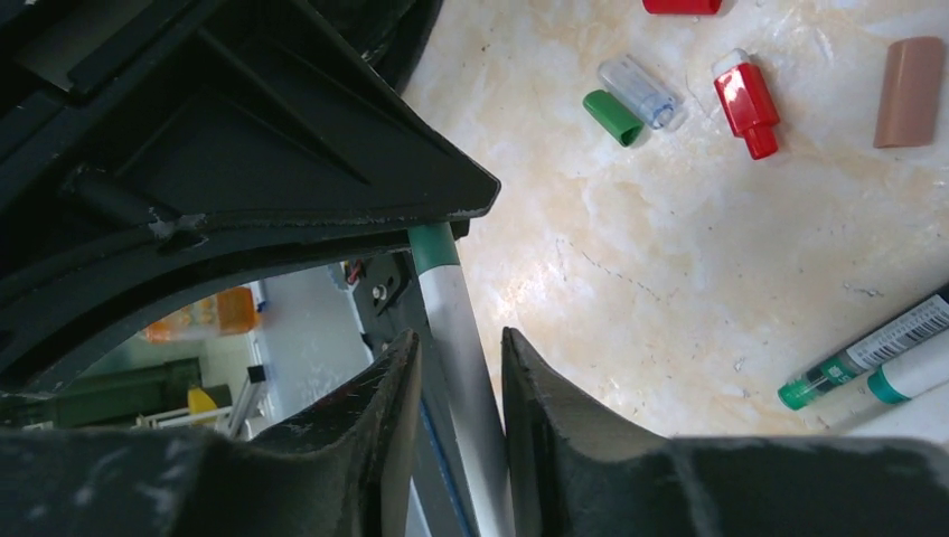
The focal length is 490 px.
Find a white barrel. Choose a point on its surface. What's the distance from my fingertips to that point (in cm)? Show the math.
Where the fingertips would meet: pixel (461, 338), depth ≈ 14.9 cm
White barrel: pixel (442, 281), depth ≈ 13.2 cm
Forward = object depth − fingertip depth = 13.2 − 14.9 = -1.7 cm
Right of the fingertips ≈ -0.5 cm
Down from the fingertips ≈ -1.8 cm
Distance = √(forward² + right² + down²) = √((-1.7)² + (-0.5)² + (-1.8)²) = 2.5 cm
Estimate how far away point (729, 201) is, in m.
0.191
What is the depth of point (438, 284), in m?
0.132
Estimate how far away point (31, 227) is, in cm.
8.4
